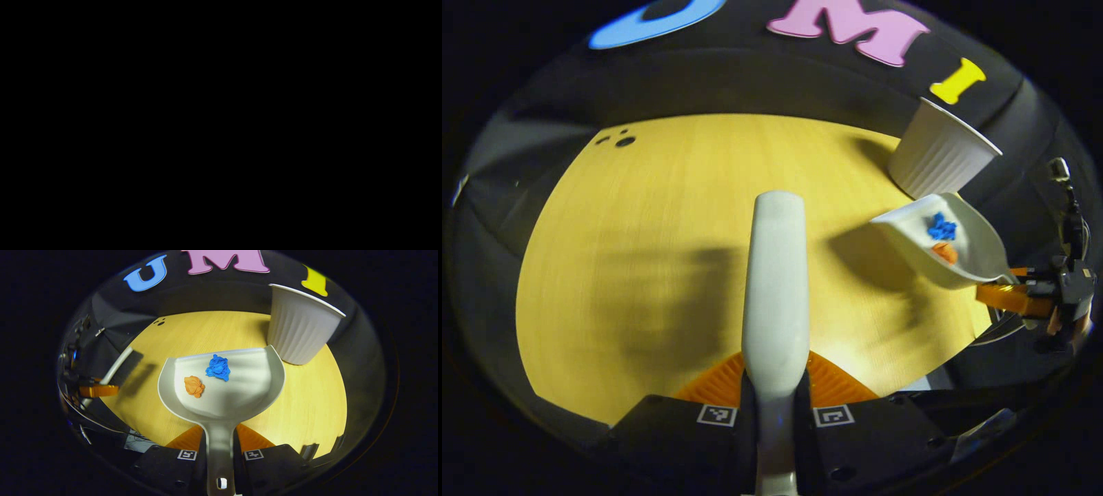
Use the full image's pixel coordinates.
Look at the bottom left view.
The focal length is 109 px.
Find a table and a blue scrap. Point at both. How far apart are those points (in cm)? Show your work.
Table: pixel (308, 410), depth ≈ 16.4 cm
Blue scrap: pixel (218, 367), depth ≈ 17.7 cm
Difference across the image ≈ 21.4 cm
Depth difference = 17.7 - 16.4 = 1.3 cm
Straight-line distance = √(difference across the image² + depth difference²) = √(21.4² + 1.3²) = 21.4 cm
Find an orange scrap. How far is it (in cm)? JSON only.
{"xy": [194, 386], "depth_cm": 17.3}
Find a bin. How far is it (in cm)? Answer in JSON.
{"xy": [301, 328], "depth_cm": 14.9}
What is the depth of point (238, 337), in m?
0.311
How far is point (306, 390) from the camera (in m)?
0.190
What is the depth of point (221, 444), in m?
0.088
